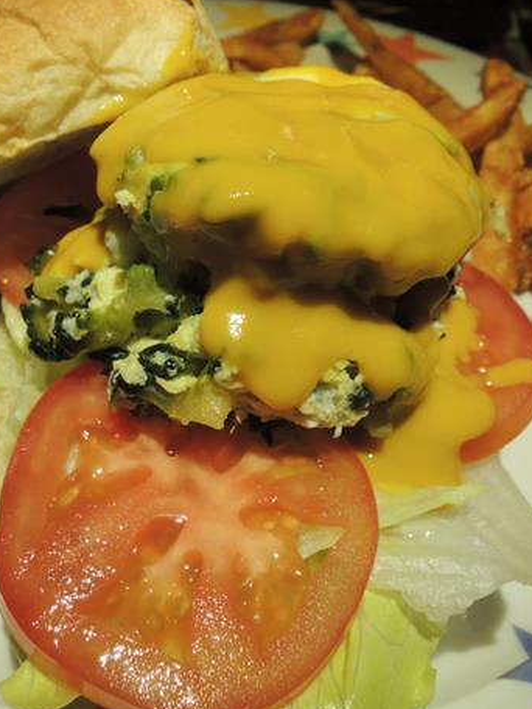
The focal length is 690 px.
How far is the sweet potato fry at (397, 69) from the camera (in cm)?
26.1
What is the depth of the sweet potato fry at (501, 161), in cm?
22.5
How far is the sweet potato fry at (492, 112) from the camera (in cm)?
22.8
